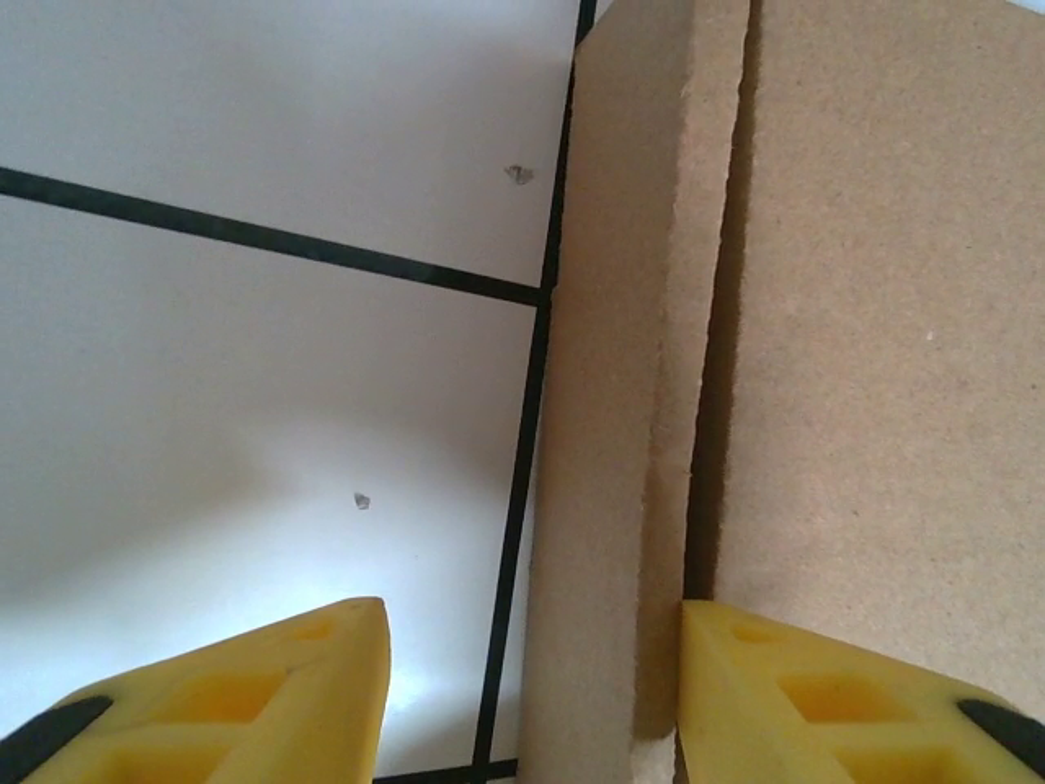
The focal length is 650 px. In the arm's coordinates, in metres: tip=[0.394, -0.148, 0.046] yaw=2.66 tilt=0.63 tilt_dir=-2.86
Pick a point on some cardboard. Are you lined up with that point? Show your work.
Cardboard: pixel (920, 159)
Going straight down, the gripper lands at: (438, 561)
Offset right in the picture ≈ 0.060 m
Offset up in the picture ≈ 0.072 m
Picture right, in the arm's axes = (cos(yaw), sin(yaw)) = (cos(2.66), sin(2.66)) = (-0.886, 0.463)
Picture up, in the arm's axes = (-sin(yaw), cos(yaw)) = (-0.463, -0.886)
Move = offset right × picture right + offset up × picture up = 0.060 × (-0.886, 0.463) + 0.072 × (-0.463, -0.886) = (-0.086, -0.036) m
Target = tip + move = (0.394, -0.148) + (-0.086, -0.036) = (0.308, -0.184) m
Length of the move = √((-0.086)² + (-0.036)²) = 0.093 m
Lined up (within 0.02 m)? 0.093 ≥ 0.02, so no
